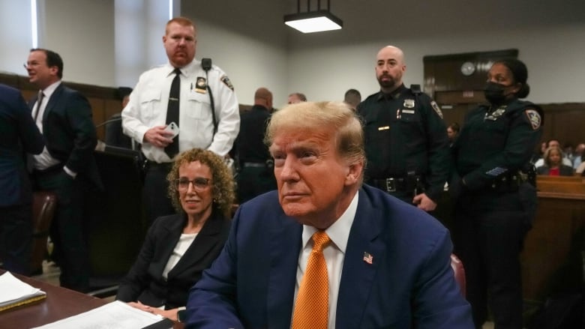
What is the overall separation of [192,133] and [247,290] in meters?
1.53

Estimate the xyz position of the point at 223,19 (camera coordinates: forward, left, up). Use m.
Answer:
(9.43, 1.35, 2.85)

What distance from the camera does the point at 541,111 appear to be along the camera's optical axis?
2.54 meters

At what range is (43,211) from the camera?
2.96 meters

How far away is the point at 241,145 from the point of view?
4453 millimetres

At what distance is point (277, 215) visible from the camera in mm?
1265

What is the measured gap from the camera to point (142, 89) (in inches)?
106

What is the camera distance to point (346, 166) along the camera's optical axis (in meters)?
1.14

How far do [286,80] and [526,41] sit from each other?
5211 mm

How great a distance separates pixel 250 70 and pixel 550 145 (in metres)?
5.95

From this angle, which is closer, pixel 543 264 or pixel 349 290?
pixel 349 290

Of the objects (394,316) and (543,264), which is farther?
(543,264)

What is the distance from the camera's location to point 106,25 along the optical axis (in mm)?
6875

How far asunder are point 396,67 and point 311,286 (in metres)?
1.91

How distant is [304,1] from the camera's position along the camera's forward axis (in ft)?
35.7

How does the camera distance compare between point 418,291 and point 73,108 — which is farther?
point 73,108

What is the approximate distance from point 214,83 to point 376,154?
1.00 metres

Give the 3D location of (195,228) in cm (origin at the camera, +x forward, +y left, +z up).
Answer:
(204, 41, -27)

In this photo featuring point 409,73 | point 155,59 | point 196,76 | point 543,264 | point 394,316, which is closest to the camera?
point 394,316

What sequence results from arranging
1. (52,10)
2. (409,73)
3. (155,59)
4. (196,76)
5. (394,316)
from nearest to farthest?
(394,316) → (196,76) → (52,10) → (155,59) → (409,73)

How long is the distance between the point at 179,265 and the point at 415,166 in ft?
4.68

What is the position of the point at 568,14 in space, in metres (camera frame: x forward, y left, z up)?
(8.87, -5.09, 2.77)

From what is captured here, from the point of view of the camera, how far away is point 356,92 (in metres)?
5.08
